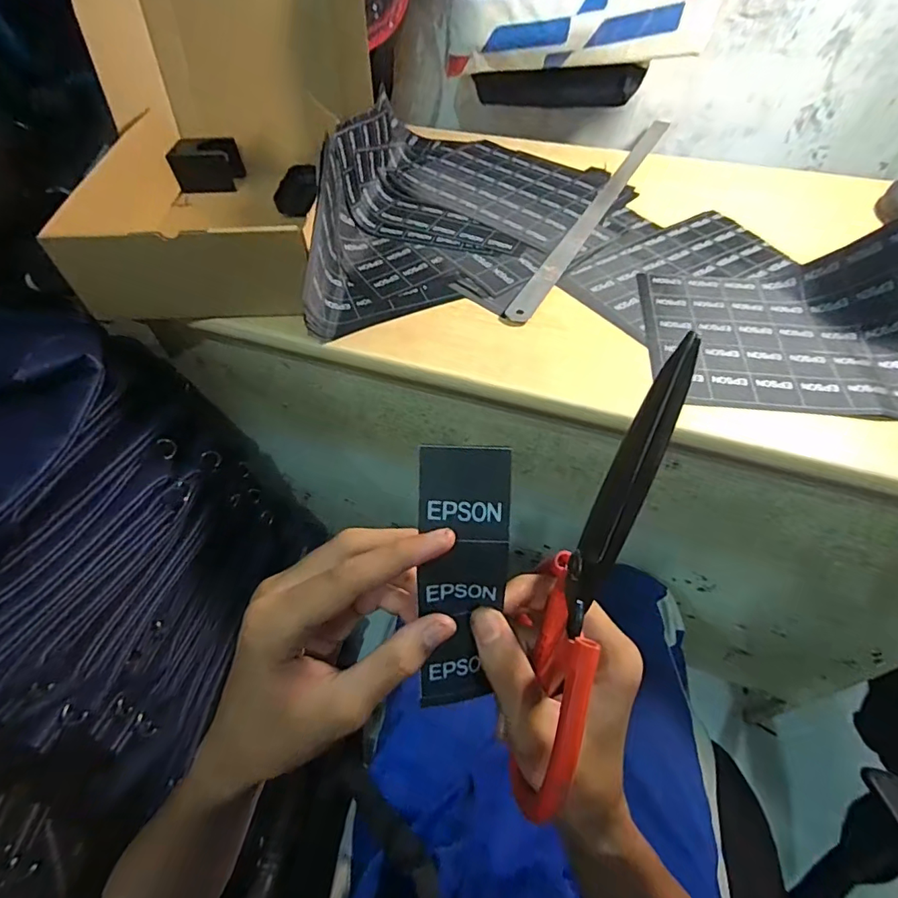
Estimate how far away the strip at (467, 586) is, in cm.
22.2
